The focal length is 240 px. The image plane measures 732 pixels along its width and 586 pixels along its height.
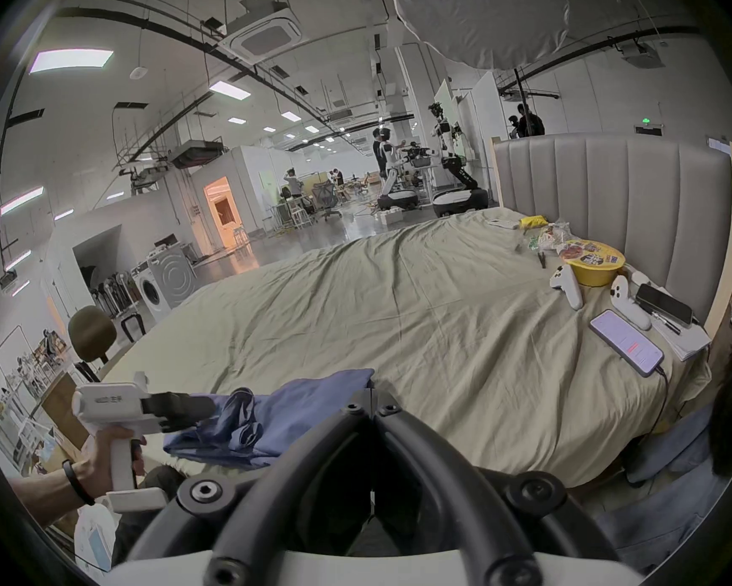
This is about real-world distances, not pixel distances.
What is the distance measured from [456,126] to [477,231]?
91.92 inches

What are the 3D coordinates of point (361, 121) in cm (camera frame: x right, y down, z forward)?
(-16.1, -562.2, 655.7)

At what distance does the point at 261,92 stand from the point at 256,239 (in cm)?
456.7

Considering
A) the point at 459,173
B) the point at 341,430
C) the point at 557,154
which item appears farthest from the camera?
the point at 459,173

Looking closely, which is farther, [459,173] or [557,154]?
[459,173]

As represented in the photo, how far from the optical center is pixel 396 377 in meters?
0.378

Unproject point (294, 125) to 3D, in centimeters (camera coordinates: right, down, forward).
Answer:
(-240.8, -551.5, 642.0)

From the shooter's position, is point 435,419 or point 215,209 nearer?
point 435,419

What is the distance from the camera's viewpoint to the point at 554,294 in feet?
1.382

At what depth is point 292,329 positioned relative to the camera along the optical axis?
23.14 inches

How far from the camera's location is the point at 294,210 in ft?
19.704

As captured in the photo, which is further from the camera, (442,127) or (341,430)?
(442,127)

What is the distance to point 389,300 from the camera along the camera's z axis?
0.597 meters

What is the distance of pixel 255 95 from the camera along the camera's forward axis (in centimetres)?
501.5

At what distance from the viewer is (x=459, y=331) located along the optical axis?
1.410 ft

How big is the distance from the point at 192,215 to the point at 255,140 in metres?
3.257

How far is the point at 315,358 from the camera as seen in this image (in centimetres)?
47.4

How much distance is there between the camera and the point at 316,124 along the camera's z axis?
648.1cm

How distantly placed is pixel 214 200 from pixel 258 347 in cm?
833.8

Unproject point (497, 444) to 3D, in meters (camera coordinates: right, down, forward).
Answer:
(0.162, 0.189, 0.229)

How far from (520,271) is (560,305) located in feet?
0.571

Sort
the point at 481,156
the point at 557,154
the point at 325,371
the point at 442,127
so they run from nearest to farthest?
the point at 325,371, the point at 557,154, the point at 442,127, the point at 481,156

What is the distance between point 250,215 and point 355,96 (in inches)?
203.90
